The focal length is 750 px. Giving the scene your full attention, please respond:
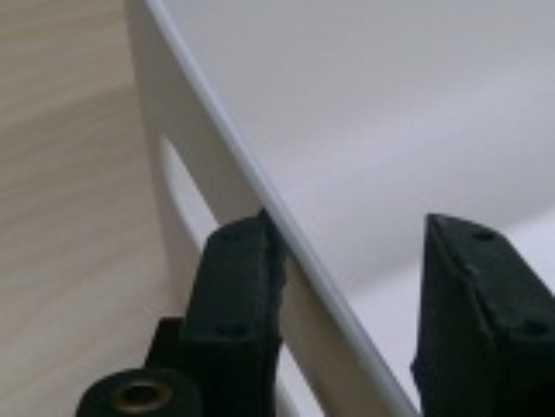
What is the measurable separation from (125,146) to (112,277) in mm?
57

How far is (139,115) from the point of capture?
11.75 inches

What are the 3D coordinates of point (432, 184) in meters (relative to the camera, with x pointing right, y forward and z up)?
(0.058, 0.281, 0.009)

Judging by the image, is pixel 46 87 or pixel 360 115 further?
pixel 46 87

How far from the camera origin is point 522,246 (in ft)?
0.887

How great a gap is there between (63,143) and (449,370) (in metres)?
0.231

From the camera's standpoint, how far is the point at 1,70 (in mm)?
307

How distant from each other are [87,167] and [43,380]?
0.084m

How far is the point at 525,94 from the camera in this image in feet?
1.002

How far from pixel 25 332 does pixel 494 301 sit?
0.200m

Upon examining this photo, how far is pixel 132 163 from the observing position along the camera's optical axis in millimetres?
286

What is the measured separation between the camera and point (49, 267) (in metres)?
0.260

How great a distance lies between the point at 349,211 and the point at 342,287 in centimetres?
3.0

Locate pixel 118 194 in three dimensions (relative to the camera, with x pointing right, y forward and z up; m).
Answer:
(-0.058, 0.278, 0.005)

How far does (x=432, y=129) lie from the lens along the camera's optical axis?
0.292 metres

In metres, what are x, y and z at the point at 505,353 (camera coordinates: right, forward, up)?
(0.023, 0.073, -0.014)

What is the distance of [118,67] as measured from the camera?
311 millimetres

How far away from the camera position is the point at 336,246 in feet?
0.864
